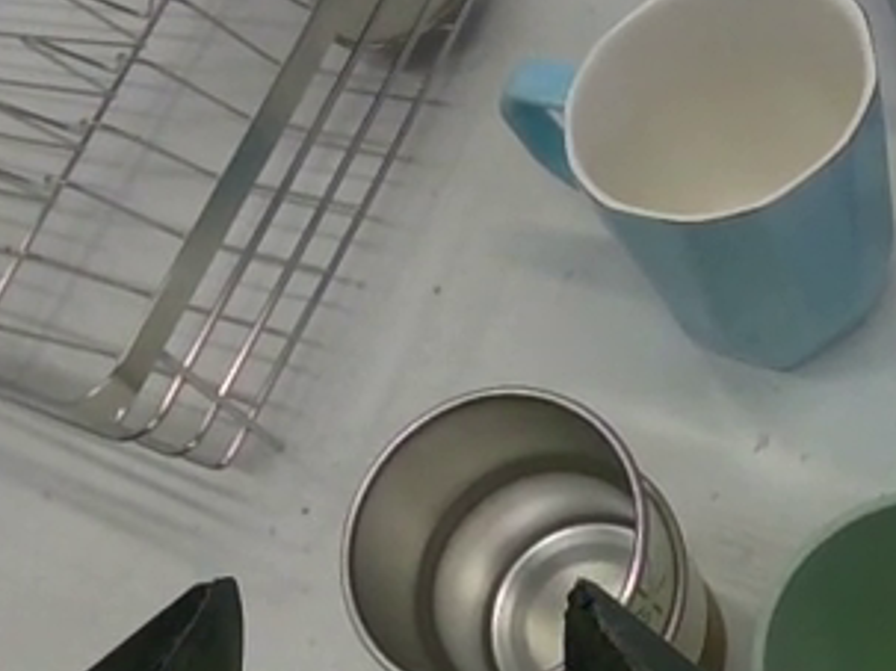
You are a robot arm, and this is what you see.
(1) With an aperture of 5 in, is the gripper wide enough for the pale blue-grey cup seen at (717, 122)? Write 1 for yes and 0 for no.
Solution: 1
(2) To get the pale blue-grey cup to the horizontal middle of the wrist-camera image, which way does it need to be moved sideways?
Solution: left
